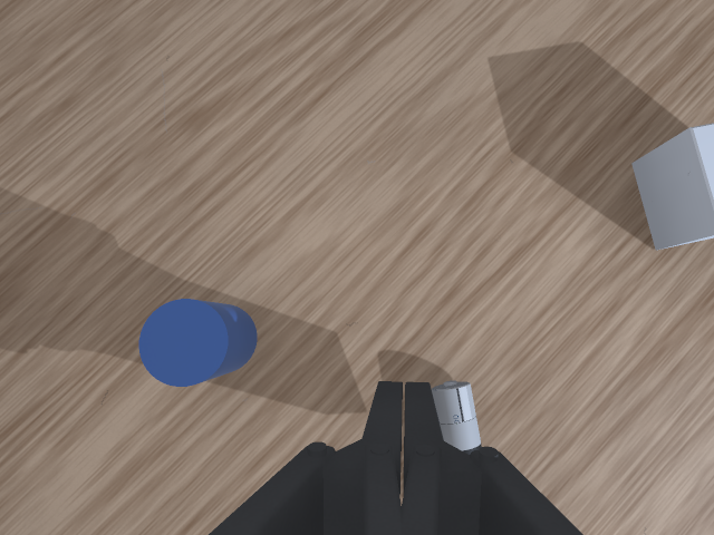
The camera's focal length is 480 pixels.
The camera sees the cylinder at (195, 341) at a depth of one hundred forty-six millimetres.
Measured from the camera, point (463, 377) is one hundred seventy-eight millimetres away.
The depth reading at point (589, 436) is one hundred seventy-four millimetres.
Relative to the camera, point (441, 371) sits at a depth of one hundred seventy-nine millimetres.
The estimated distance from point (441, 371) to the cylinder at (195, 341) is eighty-eight millimetres.
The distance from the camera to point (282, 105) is one hundred ninety-three millimetres.
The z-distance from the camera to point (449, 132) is one hundred ninety millimetres.
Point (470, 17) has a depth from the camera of one hundred ninety-six millimetres.
